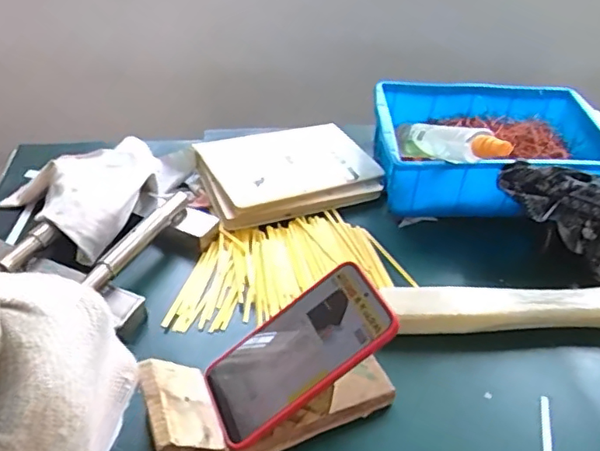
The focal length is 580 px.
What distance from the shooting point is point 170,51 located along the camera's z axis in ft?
4.810

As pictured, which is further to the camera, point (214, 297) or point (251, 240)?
point (251, 240)

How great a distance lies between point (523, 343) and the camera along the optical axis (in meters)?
0.577

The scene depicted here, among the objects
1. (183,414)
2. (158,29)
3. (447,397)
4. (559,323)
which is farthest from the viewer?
(158,29)

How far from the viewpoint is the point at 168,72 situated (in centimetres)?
149.8

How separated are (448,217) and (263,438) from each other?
0.371 metres

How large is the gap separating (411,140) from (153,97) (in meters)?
0.998

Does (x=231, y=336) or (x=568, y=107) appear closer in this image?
(x=231, y=336)

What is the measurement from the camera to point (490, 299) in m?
0.575

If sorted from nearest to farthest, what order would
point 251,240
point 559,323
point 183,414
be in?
point 183,414, point 559,323, point 251,240

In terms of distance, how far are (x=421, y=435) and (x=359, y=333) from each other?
0.396 ft

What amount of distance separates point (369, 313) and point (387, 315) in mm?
15

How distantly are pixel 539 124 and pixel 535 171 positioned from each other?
0.496 ft

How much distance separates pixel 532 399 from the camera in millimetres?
527

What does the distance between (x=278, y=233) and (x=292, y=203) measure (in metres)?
0.041

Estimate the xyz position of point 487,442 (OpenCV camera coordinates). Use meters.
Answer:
(0.159, 0.183, 0.492)

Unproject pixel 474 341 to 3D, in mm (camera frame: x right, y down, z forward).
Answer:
(173, 115, 577)

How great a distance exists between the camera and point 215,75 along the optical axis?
4.853ft

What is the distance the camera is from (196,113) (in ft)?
5.065

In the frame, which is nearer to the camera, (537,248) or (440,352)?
(440,352)

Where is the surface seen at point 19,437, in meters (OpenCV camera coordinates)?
(-0.046, 0.034, 0.095)

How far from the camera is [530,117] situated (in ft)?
2.597

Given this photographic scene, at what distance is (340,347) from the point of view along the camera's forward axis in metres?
0.455
